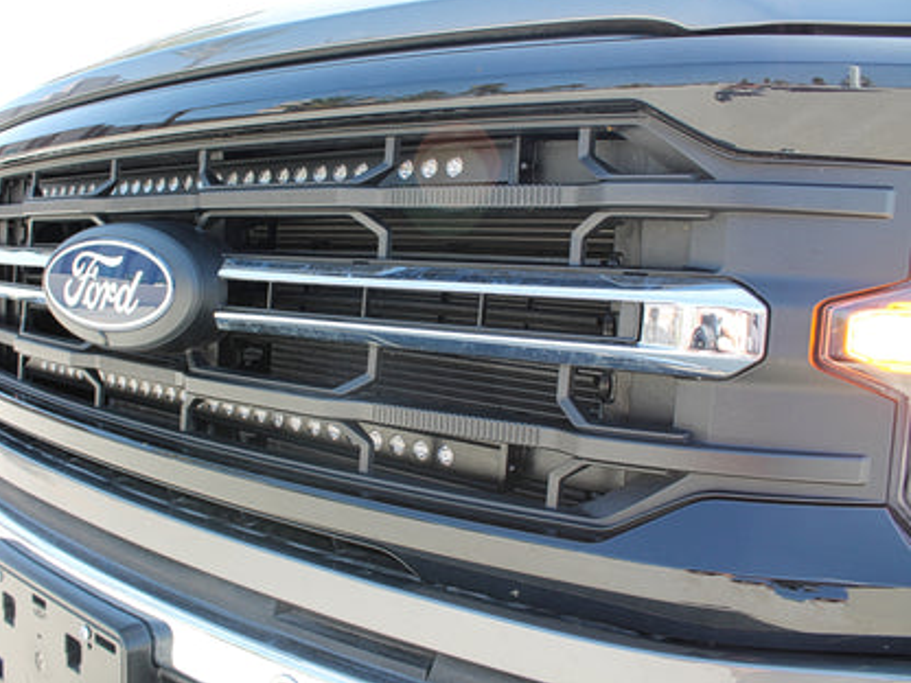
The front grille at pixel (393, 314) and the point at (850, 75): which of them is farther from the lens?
front grille at pixel (393, 314)
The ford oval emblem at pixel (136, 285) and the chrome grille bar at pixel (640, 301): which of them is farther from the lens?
ford oval emblem
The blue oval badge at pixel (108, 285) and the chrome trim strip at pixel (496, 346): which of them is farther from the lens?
blue oval badge
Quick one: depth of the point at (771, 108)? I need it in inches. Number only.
37.7
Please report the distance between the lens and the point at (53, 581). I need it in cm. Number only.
134.1
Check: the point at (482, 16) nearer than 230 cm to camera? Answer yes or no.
Yes.
